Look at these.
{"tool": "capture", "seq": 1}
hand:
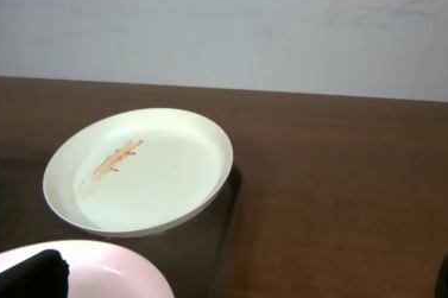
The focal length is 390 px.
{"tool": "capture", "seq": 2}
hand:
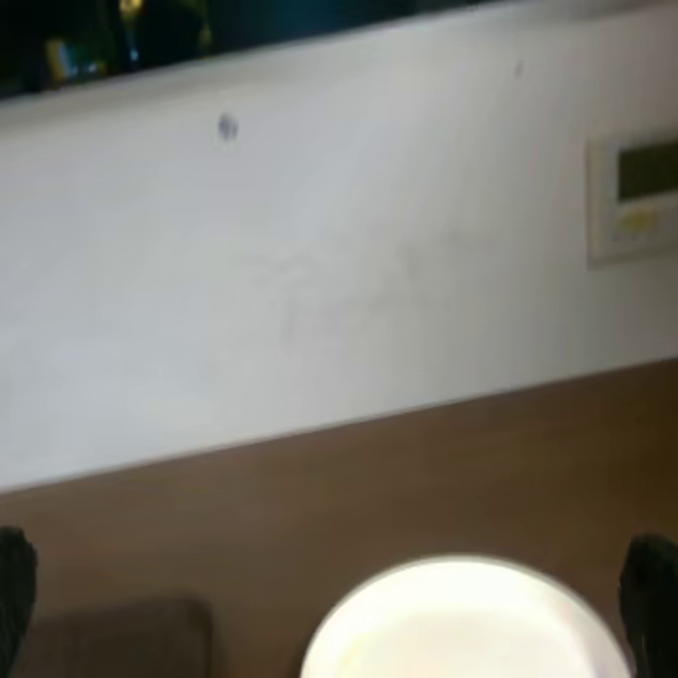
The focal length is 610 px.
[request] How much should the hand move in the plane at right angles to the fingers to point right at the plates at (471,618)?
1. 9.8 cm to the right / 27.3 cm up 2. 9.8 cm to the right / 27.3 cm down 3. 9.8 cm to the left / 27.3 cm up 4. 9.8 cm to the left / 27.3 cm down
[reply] 2
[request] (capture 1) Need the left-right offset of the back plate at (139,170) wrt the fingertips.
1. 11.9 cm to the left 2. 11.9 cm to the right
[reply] 1
